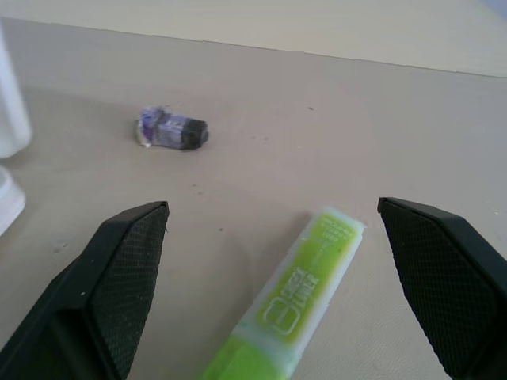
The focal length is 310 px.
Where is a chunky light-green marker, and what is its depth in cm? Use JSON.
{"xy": [297, 308], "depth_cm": 11.7}
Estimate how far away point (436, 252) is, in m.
0.073
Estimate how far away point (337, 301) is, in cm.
13.4
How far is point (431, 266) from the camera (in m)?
0.074
